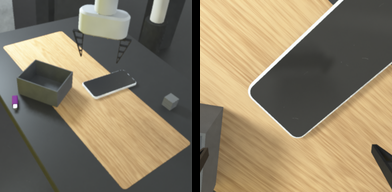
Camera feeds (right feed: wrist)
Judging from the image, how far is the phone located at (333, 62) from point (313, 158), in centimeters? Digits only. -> 10.6
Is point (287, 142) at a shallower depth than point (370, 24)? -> Nope.
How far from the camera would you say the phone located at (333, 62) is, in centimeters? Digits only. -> 21.5
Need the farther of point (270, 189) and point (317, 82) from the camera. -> point (270, 189)
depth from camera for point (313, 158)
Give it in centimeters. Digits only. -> 25.7
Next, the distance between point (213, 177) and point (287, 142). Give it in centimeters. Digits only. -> 8.1
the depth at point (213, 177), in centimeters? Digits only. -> 24.1
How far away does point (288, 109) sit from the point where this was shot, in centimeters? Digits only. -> 22.9
